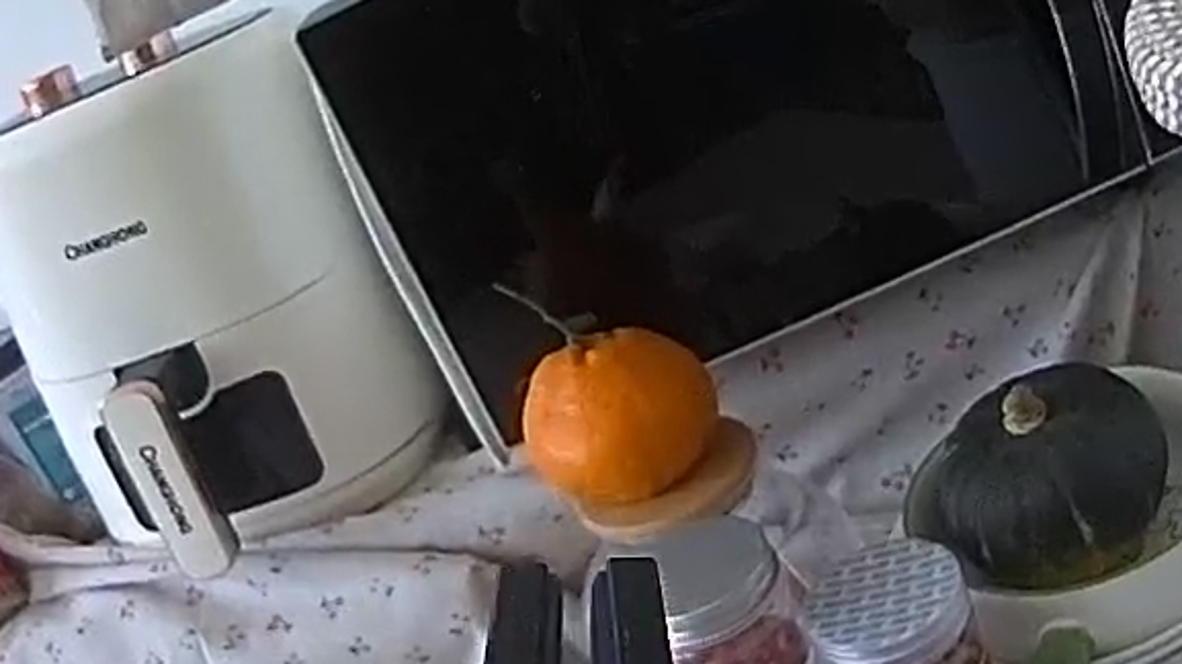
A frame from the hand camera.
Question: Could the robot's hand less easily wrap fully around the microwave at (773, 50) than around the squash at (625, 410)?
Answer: yes

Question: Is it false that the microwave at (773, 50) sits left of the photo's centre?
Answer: yes

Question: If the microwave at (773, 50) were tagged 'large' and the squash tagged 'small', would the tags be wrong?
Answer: no

